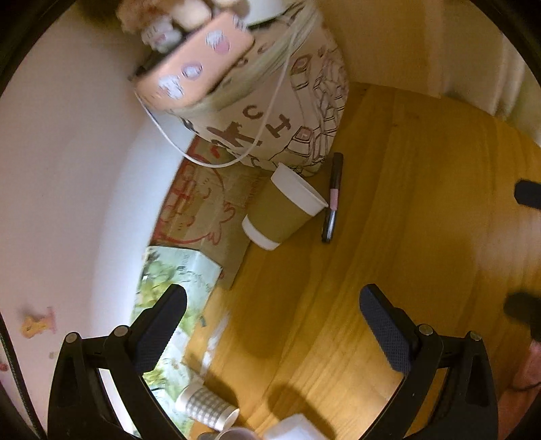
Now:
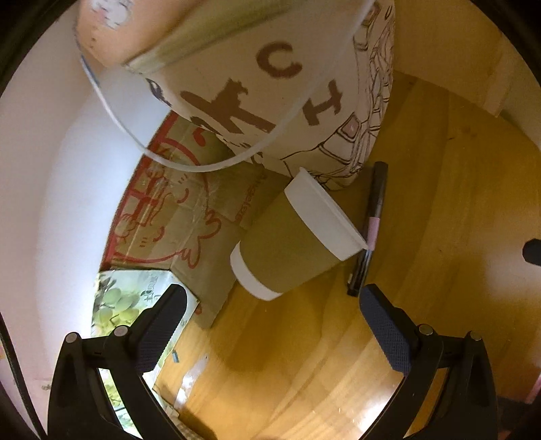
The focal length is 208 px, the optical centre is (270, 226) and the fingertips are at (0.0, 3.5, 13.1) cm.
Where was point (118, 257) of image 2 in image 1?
[162, 236]
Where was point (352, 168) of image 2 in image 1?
[313, 159]
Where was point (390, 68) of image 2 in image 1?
[342, 83]
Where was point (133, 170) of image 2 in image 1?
[174, 175]
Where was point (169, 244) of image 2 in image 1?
[198, 229]
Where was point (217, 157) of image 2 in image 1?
[226, 161]
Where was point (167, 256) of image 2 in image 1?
[196, 238]
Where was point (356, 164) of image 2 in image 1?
[317, 156]
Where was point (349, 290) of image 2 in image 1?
[322, 239]
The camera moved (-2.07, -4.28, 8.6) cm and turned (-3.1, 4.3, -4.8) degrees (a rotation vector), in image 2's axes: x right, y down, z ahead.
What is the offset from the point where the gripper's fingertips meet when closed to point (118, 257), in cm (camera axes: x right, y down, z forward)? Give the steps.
In image 1: (162, 236)
Lens distortion: too large to triangulate
Depth ≈ 16.1 cm
Right of the camera ≈ -14.9 cm
Down from the camera ≈ 3.0 cm
Offset = (right, down, depth) - fingertips = (-14.9, 3.0, 16.1) - (0.0, 3.5, 13.1) = (-14.9, -0.5, 3.0) cm
If I closed now, would that point be between the fingertips? no
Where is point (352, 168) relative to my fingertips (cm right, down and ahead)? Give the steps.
In image 1: (313, 159)
Lens distortion: too large to triangulate
Depth ≈ 14.2 cm
Right of the camera ≈ 6.1 cm
Down from the camera ≈ -4.4 cm
Offset = (right, down, depth) - fingertips = (6.1, -4.4, 14.2) - (0.0, 3.5, 13.1) = (6.1, -7.9, 1.1) cm
If I closed now, would that point be between the fingertips? no
